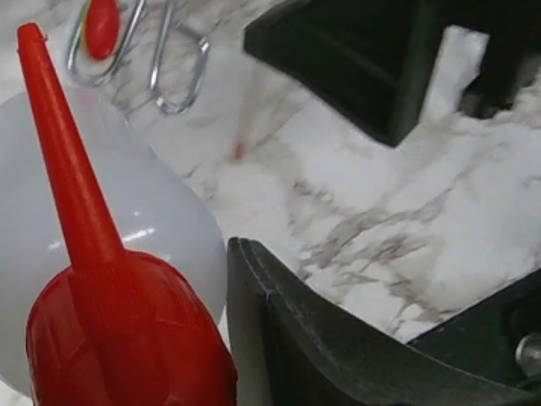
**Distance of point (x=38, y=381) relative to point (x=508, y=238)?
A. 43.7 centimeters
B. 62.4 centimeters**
A

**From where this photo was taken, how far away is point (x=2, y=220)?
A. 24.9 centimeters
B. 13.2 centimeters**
B

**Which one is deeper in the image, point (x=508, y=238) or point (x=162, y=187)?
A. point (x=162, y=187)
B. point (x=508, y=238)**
B

